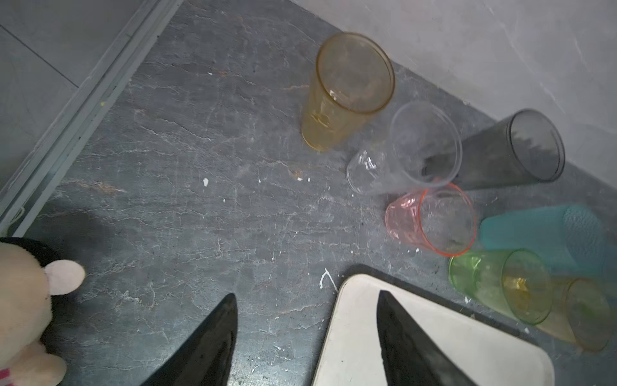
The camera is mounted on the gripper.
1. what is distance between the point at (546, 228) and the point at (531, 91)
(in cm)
It's about 24.8 cm.
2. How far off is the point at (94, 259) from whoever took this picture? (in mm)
Roughly 250 mm.
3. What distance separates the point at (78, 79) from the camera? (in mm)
About 315 mm.
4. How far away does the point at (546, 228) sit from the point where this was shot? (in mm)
Roughly 280 mm.
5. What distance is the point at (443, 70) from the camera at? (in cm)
Depth: 40.5 cm.
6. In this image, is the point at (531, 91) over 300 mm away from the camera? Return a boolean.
True
